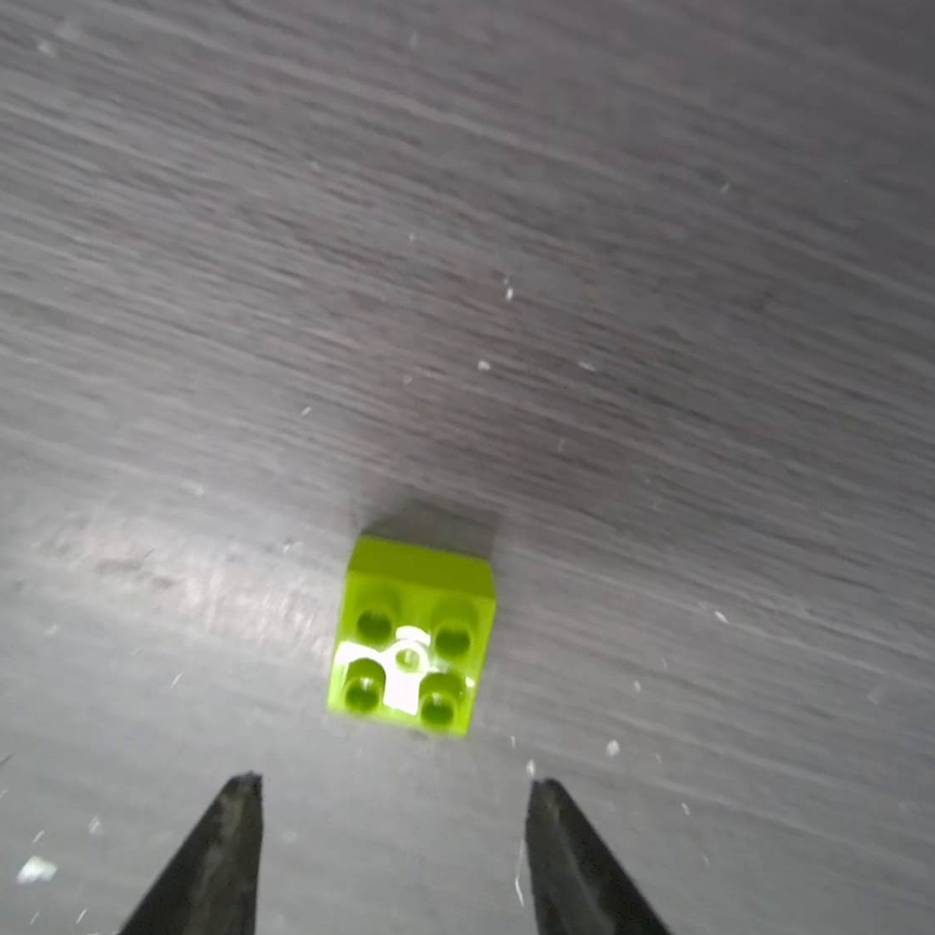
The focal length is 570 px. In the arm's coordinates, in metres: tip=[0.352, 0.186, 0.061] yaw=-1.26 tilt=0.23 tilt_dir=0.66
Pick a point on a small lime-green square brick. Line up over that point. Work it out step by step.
Small lime-green square brick: pixel (410, 647)
Spot straight below the gripper: (453, 711)
Error right in the picture ≈ -0.009 m
Error up in the picture ≈ 0.013 m
Picture right, in the arm's axes = (cos(yaw), sin(yaw)) = (cos(-1.26), sin(-1.26)) = (0.306, -0.952)
Picture up, in the arm's axes = (-sin(yaw), cos(yaw)) = (0.952, 0.306)
Move = error right × picture right + error up × picture up = -0.009 × (0.306, -0.952) + 0.013 × (0.952, 0.306) = (0.010, 0.013) m
New position = tip + move = (0.352, 0.186) + (0.010, 0.013) = (0.362, 0.199) m
Distance to move = √(0.010² + 0.013²) = 0.016 m
Already lined up (within 0.02 m)? 0.016 < 0.02, so yes
